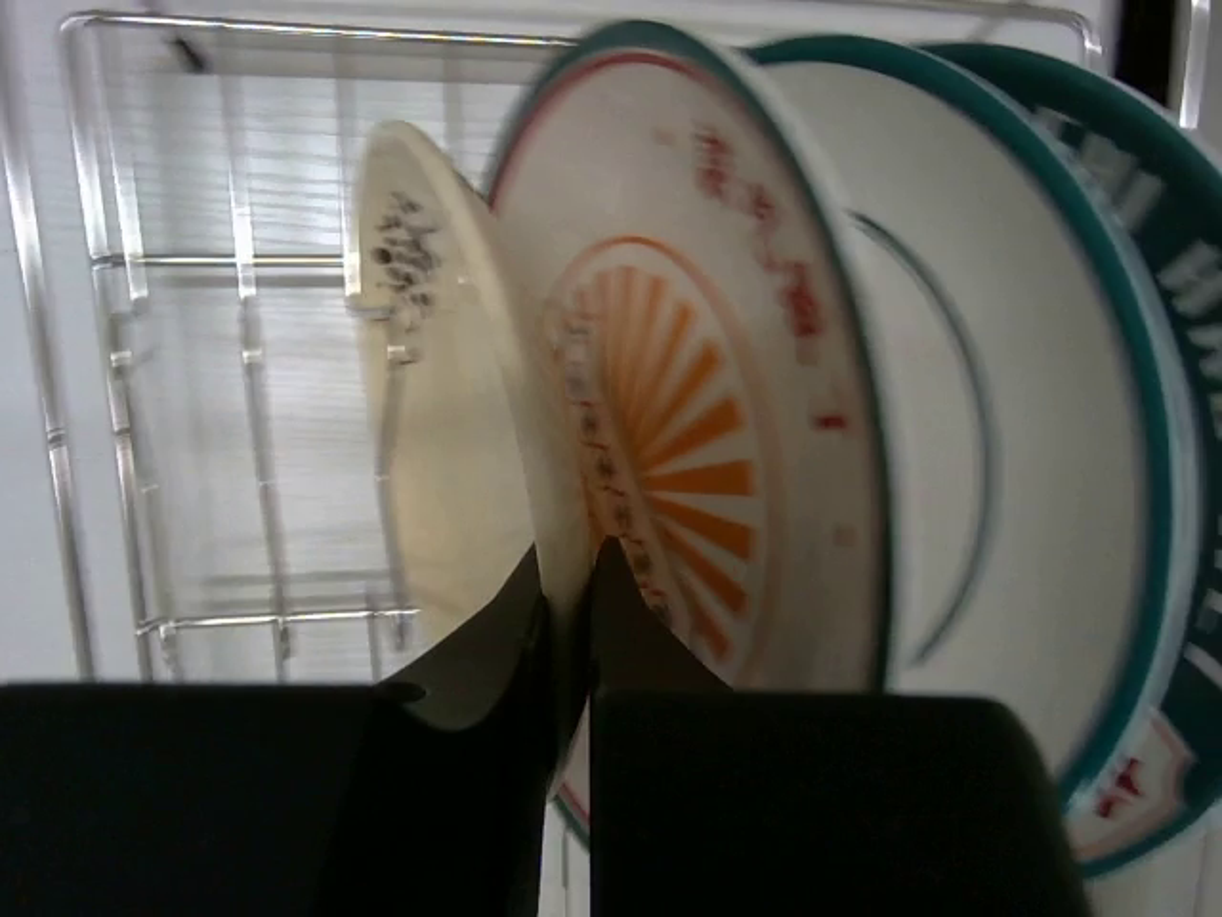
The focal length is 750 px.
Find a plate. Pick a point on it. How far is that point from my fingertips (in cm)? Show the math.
Where the fingertips would meet: at (579, 553), depth ≈ 14.9 cm
Plate: at (1028, 430), depth ≈ 12.2 cm
Forward = object depth − fingertip depth = 12.2 − 14.9 = -2.7 cm
Right of the fingertips ≈ 7.5 cm
Down from the fingertips ≈ -2.3 cm
Distance = √(forward² + right² + down²) = √((-2.7)² + 7.5² + (-2.3)²) = 8.3 cm
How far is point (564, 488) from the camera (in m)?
0.118
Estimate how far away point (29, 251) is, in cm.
22.8
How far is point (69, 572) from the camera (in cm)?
24.7
